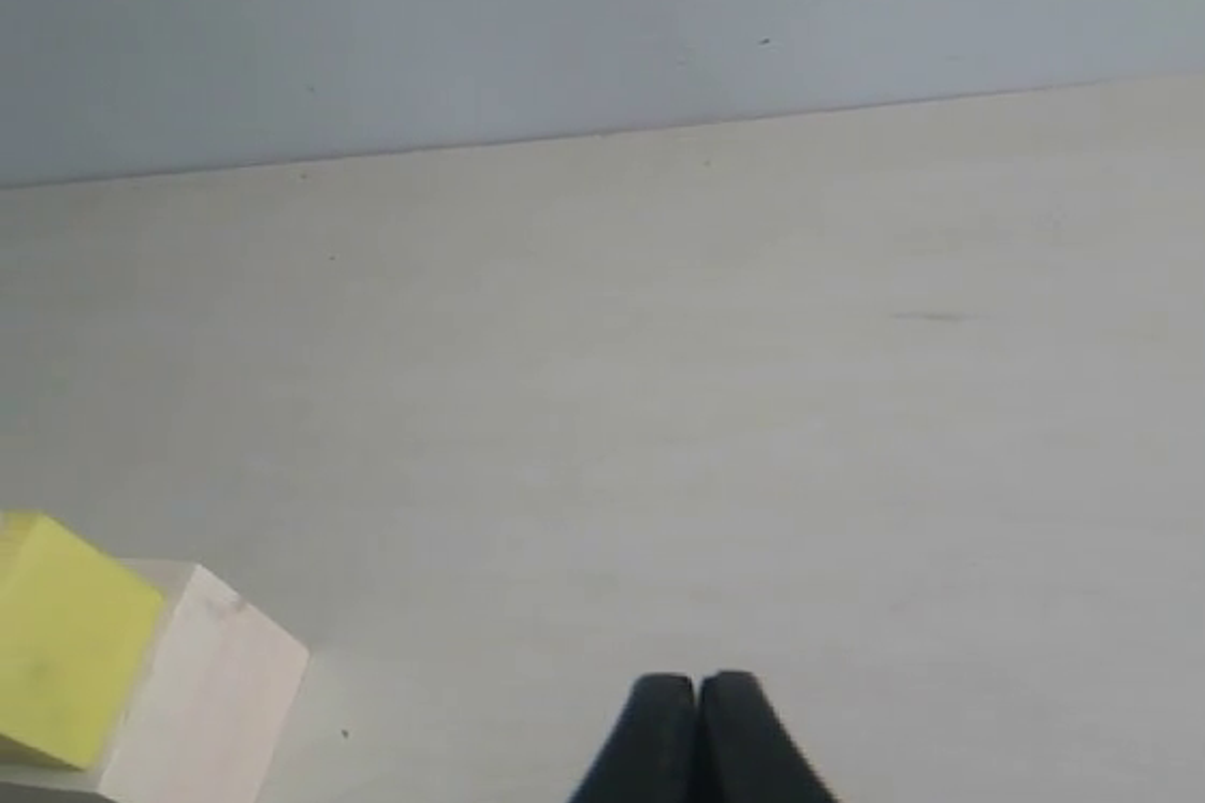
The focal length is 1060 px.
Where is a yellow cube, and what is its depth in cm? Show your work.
Location: (78, 617)
Endpoints: (81, 539), (81, 767)
Size in the image = 767 - 539 = 228 px
True size ≈ 7.0 cm
Distance = focal length · true size / size in the image = 1060 · 7.0 / 228 = 32.5 cm
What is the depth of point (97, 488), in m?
0.519
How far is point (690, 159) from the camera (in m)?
0.558
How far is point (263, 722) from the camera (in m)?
0.409
